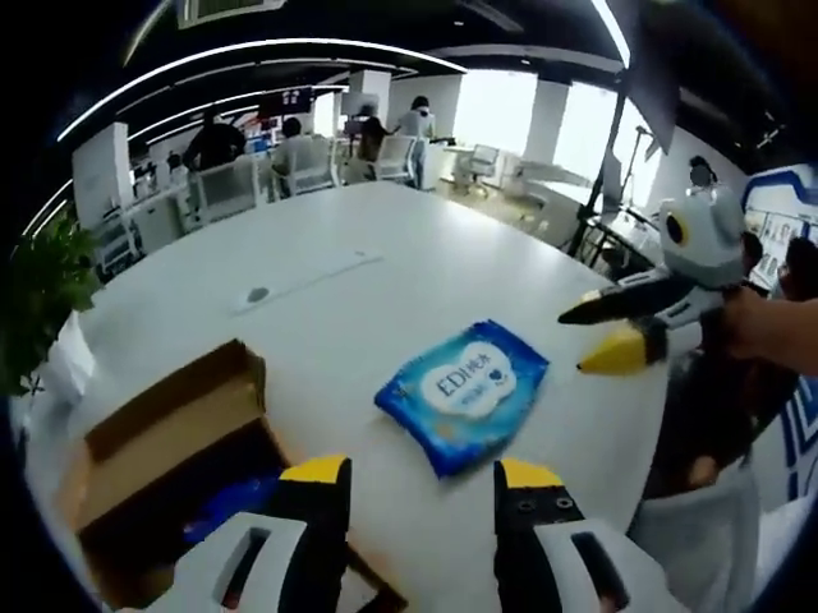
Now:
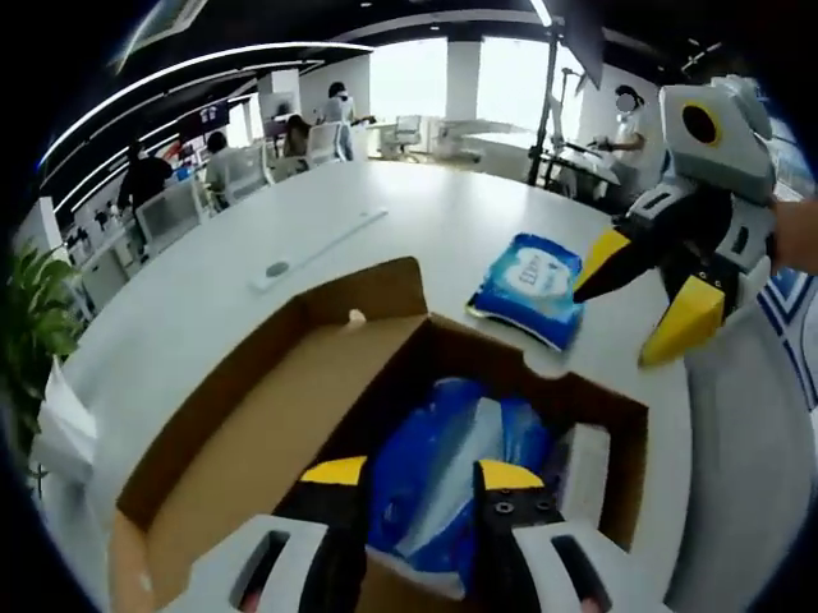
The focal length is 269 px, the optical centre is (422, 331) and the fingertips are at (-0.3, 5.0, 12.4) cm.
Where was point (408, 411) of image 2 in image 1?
[246, 477]
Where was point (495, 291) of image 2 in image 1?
[394, 395]
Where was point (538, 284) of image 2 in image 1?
[456, 396]
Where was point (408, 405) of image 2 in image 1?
[246, 473]
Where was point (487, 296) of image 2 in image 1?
[384, 398]
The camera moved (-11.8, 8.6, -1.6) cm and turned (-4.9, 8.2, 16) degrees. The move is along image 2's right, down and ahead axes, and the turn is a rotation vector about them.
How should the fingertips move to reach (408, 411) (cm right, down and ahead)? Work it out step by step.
Same point in image 1: (246, 477)
Lens distortion: too large to triangulate
Estimated depth ≈ 16.9 cm
Right of the camera ≈ -0.9 cm
Down from the camera ≈ 5.2 cm
From the fingertips = (right, down, depth) − fingertips = (-0.9, 5.2, 16.9) − (-0.3, 5.0, 12.4) = (-0.6, 0.2, 4.5) cm
Between the fingers? no
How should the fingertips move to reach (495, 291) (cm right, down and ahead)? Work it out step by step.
Same point in image 1: (394, 395)
Lens distortion: small
Without the rotation = (394, 395) rotated by (4.9, -8.2, -16) degrees = (371, 383)
Shift in x = 371 − 495 = -124 px
Pixels from centre = 371 − 422 = -51 px
Depth = (focal length × move right − pixels from centre × move ahead) / shift = (269 × (-11.8) − (-51) × (-1.6)) / (-124) = (-3174.2 − 81.6) / (-124) = -3255.8 / (-124) = 26.3 cm
Right of the camera ≈ 7.4 cm
Down from the camera ≈ -4.0 cm
From the fingertips = (right, down, depth) − fingertips = (7.4, -4.0, 26.3) − (-0.3, 5.0, 12.4) = (7.7, -9.0, 13.9) cm
Between the fingers? no
